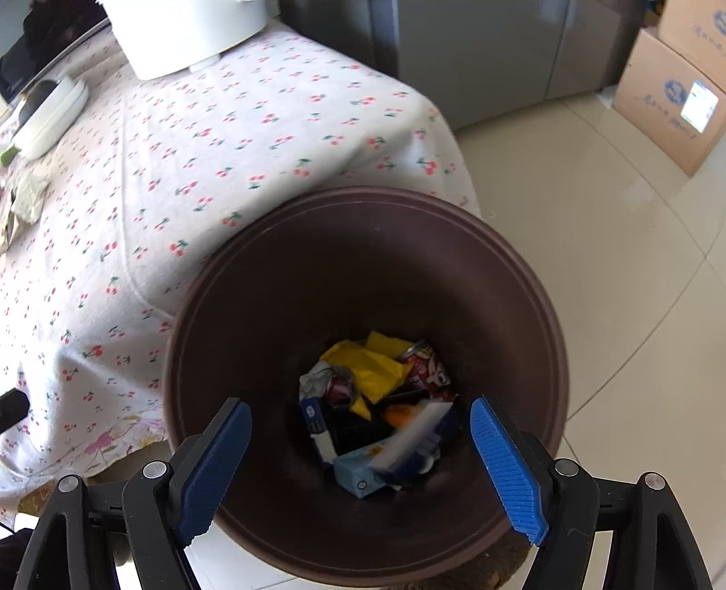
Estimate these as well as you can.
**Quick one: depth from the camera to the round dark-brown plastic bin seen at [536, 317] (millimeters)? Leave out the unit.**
177

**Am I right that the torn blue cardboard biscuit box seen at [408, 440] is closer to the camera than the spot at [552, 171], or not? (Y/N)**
Y

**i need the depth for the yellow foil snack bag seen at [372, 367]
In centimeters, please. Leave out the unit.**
38

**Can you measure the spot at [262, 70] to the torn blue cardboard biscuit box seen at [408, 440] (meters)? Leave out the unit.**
0.42

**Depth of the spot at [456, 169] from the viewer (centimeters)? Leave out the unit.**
27

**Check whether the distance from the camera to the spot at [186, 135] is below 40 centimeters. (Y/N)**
Y

